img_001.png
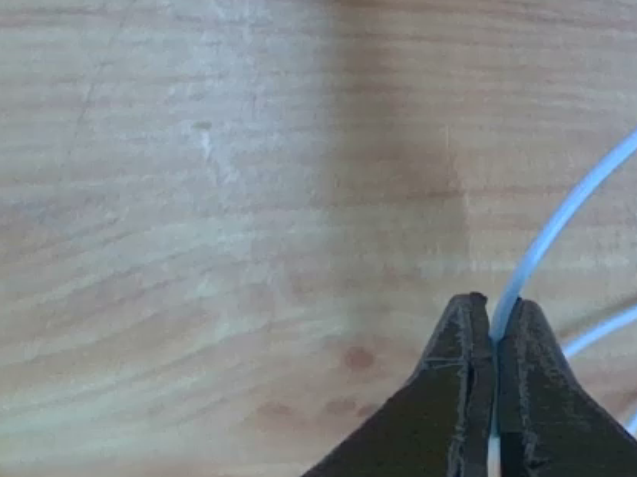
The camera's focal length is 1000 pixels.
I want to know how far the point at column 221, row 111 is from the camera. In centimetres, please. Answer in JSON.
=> {"answer_cm": 16.5}
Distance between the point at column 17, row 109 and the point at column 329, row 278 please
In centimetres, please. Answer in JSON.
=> {"answer_cm": 5.7}
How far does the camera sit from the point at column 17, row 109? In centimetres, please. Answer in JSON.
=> {"answer_cm": 16.7}
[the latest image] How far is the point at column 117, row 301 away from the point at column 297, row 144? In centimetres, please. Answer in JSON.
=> {"answer_cm": 4.3}
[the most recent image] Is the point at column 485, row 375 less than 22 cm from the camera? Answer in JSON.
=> {"answer": true}
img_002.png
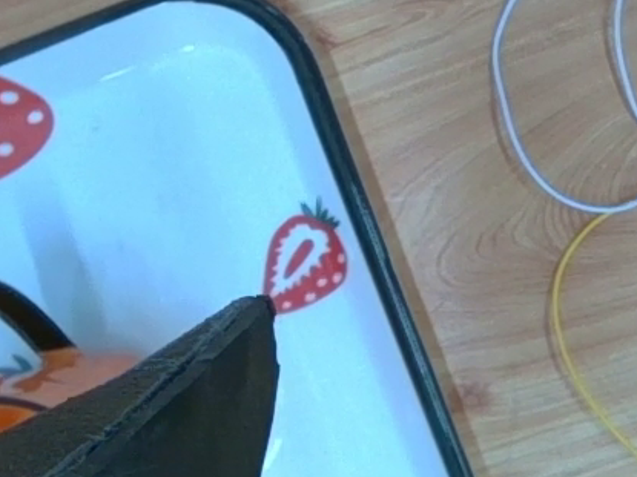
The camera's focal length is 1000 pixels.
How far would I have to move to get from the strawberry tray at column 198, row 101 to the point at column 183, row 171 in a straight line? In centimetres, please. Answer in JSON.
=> {"answer_cm": 2.6}
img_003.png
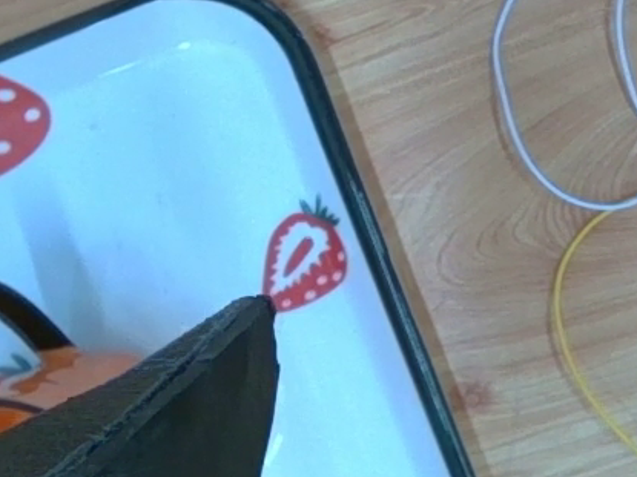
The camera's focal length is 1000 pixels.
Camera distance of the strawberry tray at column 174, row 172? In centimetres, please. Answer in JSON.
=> {"answer_cm": 37.7}
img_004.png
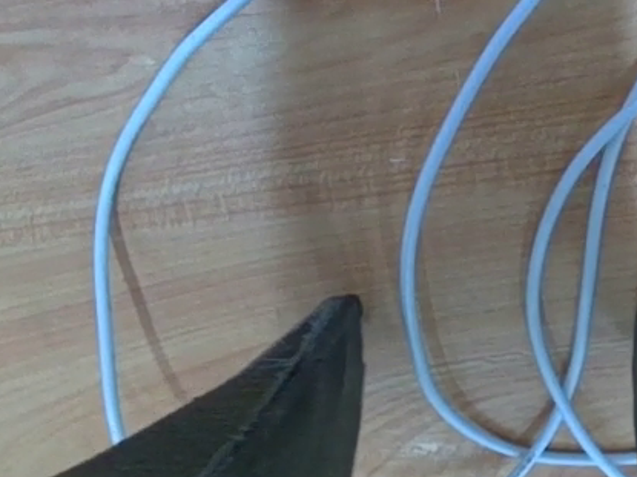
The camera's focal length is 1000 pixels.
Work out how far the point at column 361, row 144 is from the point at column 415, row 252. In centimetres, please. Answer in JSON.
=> {"answer_cm": 1.7}
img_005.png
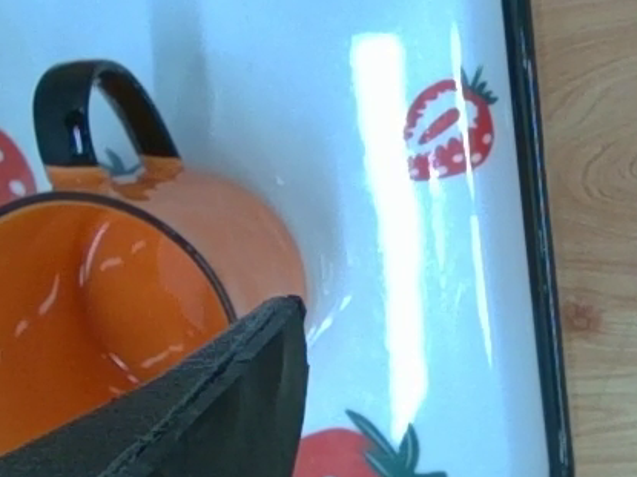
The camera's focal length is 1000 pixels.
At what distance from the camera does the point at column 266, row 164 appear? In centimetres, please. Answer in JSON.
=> {"answer_cm": 34.5}
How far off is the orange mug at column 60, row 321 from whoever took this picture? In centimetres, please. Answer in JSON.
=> {"answer_cm": 34.2}
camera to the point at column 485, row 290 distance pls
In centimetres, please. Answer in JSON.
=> {"answer_cm": 33.5}
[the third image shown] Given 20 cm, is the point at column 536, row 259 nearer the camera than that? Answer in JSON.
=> {"answer": false}
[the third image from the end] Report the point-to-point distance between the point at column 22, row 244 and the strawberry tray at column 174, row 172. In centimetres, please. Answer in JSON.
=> {"answer_cm": 6.3}
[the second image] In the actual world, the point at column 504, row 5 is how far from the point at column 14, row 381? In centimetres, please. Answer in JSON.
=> {"answer_cm": 20.6}
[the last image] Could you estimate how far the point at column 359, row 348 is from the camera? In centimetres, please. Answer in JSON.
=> {"answer_cm": 34.9}
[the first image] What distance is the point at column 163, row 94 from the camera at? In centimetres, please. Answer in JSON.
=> {"answer_cm": 16.4}
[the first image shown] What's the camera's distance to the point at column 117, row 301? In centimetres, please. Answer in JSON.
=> {"answer_cm": 18.1}
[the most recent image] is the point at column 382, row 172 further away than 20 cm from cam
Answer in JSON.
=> {"answer": true}
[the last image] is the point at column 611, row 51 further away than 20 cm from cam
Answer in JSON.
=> {"answer": true}
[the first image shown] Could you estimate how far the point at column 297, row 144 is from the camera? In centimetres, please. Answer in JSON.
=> {"answer_cm": 16.6}
